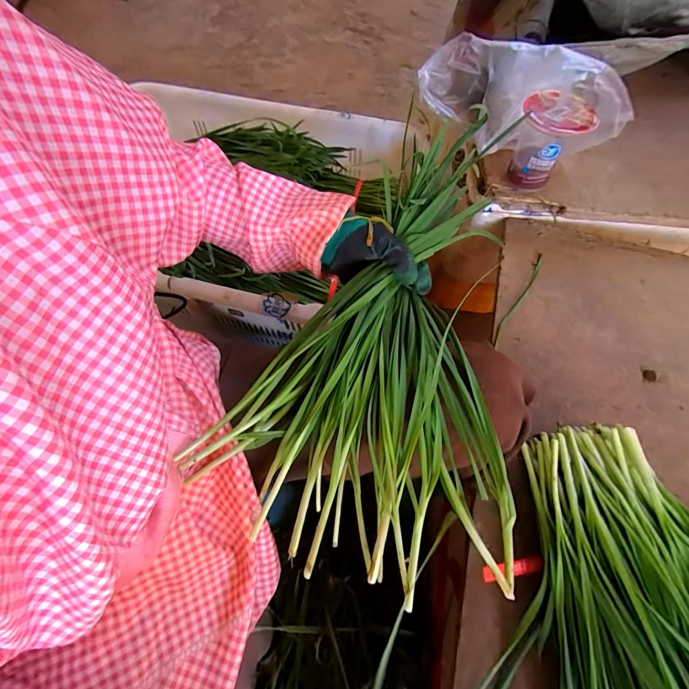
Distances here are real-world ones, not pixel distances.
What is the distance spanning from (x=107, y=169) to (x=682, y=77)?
3.297 feet

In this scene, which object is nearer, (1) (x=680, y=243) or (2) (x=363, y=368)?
(2) (x=363, y=368)

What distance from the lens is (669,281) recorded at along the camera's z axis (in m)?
0.52

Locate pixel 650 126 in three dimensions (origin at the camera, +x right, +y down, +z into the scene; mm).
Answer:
(537, -383, 596)

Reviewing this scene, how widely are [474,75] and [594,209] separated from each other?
0.910 feet

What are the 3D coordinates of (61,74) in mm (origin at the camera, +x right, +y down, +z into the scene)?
(-164, -157, 198)

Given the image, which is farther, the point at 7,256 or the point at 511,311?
the point at 511,311

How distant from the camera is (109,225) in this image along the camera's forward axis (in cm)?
24.5

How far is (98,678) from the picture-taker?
287 mm

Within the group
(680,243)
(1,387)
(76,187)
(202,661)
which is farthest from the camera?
(680,243)

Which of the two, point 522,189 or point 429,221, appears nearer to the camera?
point 429,221

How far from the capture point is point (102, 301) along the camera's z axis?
21.4cm

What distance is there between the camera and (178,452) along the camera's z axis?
325 mm

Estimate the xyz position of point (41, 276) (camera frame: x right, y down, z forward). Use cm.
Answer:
(-16.4, -3.7, 18.4)

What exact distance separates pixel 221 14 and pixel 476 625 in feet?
7.41

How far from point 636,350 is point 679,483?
17.0 centimetres

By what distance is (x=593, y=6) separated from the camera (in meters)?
0.59

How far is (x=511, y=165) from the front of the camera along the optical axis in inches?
19.18

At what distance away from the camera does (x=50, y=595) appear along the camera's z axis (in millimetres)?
220

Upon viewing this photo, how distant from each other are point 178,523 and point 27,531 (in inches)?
5.63

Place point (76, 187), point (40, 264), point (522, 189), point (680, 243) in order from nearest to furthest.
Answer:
1. point (40, 264)
2. point (76, 187)
3. point (522, 189)
4. point (680, 243)

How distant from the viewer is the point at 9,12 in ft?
0.58

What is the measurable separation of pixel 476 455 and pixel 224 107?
0.82 metres
